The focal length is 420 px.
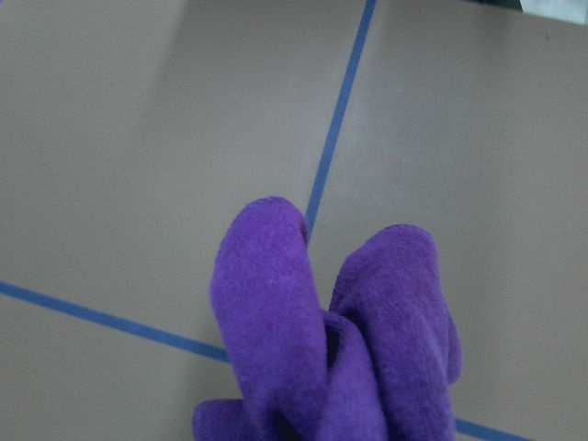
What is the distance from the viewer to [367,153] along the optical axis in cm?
39.7

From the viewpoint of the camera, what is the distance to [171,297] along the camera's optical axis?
0.370m

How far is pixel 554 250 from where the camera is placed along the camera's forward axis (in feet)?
1.199

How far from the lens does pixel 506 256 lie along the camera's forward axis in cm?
36.6

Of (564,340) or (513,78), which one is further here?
(513,78)

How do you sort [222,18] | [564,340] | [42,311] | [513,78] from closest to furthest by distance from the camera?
[564,340]
[42,311]
[513,78]
[222,18]

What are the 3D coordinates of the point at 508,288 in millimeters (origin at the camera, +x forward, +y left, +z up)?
(359, -180, -58)

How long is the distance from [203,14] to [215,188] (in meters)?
0.197

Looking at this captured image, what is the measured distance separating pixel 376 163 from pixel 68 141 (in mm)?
299

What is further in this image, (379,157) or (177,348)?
(379,157)

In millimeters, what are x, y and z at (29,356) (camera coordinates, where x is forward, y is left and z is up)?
(362, 227, -117)

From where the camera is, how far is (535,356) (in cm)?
34.3

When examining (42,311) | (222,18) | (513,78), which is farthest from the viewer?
(222,18)

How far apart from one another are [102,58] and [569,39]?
47.2 centimetres

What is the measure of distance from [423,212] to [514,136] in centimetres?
11.6

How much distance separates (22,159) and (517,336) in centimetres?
47.8

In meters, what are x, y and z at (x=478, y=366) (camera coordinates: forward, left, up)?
(0.343, -0.148, -0.119)

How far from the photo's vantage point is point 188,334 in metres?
0.361

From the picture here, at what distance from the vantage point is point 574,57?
16.29 inches

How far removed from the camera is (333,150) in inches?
15.74

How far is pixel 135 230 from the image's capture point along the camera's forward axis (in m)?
0.388

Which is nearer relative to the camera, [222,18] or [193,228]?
[193,228]

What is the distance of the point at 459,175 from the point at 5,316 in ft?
1.392
